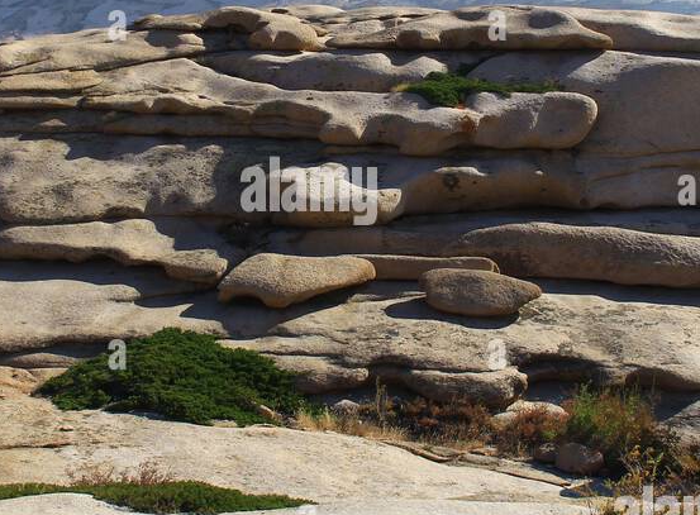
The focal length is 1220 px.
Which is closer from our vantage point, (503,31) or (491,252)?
(491,252)

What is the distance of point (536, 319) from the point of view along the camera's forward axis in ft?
61.2

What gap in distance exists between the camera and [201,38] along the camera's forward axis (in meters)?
24.9

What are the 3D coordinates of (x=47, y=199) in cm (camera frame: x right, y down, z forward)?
(-524, -101, 2102)

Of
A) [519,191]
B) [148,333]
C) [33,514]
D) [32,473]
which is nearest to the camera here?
[33,514]

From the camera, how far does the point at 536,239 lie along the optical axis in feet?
66.3

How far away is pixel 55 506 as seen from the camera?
12024 mm

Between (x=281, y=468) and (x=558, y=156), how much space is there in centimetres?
1013

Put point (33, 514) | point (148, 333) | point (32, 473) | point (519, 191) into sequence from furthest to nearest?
point (519, 191) → point (148, 333) → point (32, 473) → point (33, 514)

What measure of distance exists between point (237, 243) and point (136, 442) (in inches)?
249

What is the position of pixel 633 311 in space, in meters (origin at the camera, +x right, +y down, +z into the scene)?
(4.32, 0.83, 18.85)

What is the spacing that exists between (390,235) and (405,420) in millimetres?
4769

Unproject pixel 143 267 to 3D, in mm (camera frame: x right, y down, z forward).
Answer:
(-3445, 168, 20318)

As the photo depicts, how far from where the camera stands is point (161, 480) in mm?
13716

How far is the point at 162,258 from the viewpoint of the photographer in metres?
20.1

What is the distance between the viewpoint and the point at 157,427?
15594 mm

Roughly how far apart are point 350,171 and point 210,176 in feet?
8.11

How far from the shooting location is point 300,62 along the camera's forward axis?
23725 mm

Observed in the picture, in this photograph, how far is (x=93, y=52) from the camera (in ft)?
79.2

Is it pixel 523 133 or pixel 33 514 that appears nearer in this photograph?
pixel 33 514

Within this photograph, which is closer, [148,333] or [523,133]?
[148,333]

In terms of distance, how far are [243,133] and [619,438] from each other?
966 centimetres

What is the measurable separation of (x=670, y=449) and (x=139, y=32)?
1452cm
